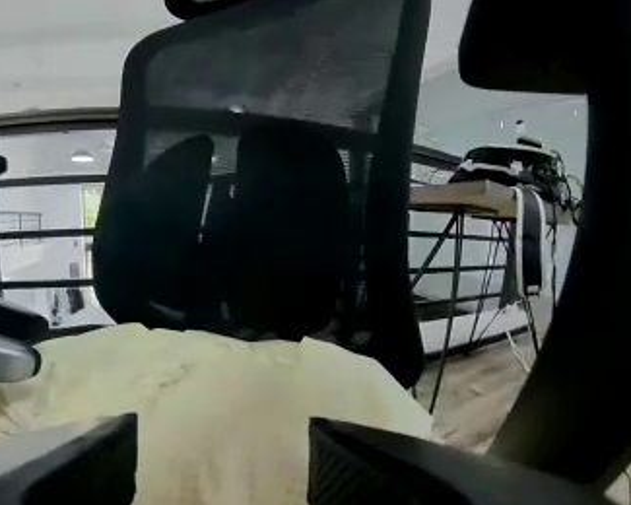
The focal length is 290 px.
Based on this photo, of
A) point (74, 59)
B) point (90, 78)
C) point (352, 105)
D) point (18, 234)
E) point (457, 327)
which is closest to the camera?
point (352, 105)

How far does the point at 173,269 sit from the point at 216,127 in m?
0.215

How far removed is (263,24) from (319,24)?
0.340ft

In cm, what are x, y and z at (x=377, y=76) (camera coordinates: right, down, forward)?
(8.2, -20.4, 33.1)

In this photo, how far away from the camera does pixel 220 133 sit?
1.264ft

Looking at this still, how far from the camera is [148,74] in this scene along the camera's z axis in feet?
1.413

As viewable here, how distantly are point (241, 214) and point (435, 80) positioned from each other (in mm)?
3480

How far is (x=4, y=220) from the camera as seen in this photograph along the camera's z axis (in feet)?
2.001

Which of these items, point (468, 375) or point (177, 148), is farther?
point (468, 375)

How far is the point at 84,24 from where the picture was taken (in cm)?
264.5

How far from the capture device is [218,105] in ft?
1.332

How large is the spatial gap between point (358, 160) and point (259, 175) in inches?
4.67

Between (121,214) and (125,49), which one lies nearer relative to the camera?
(121,214)

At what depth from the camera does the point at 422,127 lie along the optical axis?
4610 mm

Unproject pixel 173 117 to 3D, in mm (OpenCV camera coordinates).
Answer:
(-212, -222, 403)

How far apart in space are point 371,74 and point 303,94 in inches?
3.59

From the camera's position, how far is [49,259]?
719mm

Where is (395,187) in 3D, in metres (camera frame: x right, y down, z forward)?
(0.084, -0.067, 0.312)

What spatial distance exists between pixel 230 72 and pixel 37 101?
20.826ft

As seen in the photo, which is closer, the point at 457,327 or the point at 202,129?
the point at 202,129

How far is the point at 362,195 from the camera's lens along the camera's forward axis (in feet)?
1.076

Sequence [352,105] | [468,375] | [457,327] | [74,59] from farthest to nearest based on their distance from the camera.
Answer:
[74,59] → [457,327] → [468,375] → [352,105]

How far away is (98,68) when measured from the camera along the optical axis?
3.535 metres
